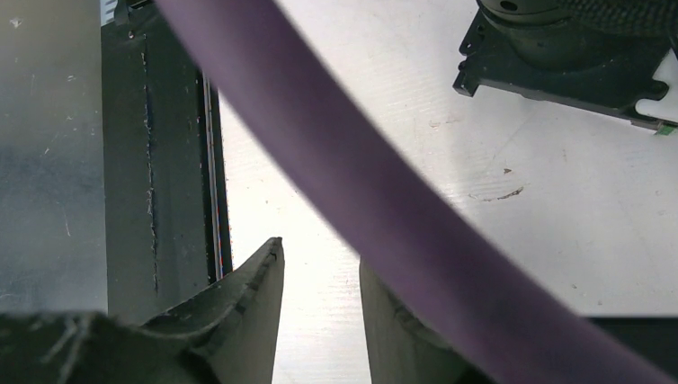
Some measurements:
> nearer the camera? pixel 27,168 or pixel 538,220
Pixel 538,220
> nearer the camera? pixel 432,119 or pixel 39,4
Pixel 432,119
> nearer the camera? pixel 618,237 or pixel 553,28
Pixel 553,28
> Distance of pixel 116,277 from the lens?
0.387 metres
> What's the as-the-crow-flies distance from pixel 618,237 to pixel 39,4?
0.658 metres
